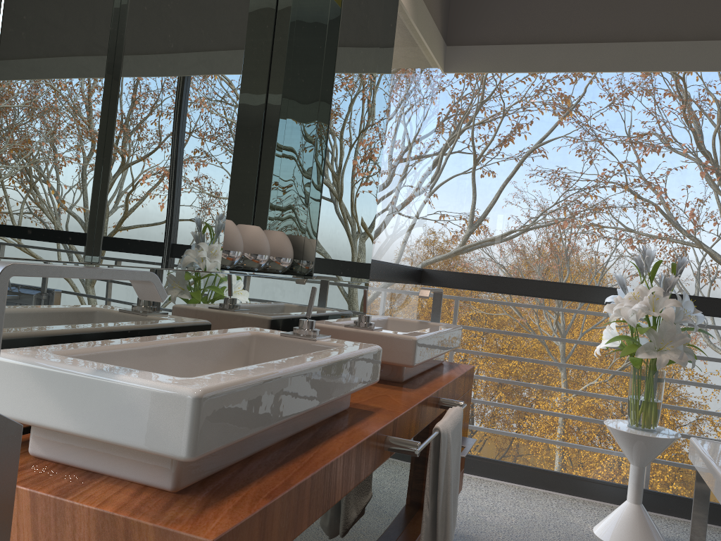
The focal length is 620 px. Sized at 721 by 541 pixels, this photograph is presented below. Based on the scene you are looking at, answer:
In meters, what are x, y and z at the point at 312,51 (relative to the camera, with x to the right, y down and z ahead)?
(-0.16, -0.69, 2.03)

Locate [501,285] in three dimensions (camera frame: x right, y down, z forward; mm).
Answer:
(762, 115, 3368)

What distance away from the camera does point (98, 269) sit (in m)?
0.74

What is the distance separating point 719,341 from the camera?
15402 millimetres

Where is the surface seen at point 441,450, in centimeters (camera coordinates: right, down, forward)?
(19, 44, 147)

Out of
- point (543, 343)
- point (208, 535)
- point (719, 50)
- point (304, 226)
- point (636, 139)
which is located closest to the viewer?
point (208, 535)

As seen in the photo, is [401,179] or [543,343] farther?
[543,343]

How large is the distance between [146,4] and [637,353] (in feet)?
7.32

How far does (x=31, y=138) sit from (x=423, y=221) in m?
4.46

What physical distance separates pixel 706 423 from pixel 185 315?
4.14 metres

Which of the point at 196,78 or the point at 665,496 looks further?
the point at 665,496

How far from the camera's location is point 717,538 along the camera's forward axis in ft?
9.24

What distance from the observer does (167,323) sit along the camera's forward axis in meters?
1.33

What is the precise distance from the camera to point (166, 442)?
2.46 ft

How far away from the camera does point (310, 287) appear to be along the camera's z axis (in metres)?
2.02

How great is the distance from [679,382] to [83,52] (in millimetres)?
6005

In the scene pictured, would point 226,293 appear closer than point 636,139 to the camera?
Yes

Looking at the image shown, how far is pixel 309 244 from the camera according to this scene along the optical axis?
2.00 meters

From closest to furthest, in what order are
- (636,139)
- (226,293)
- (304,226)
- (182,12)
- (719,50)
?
(182,12) < (226,293) < (304,226) < (719,50) < (636,139)

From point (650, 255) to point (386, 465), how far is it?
5.70ft

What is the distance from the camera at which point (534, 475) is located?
10.7 ft

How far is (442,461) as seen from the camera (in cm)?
148

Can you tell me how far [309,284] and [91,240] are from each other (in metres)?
0.97
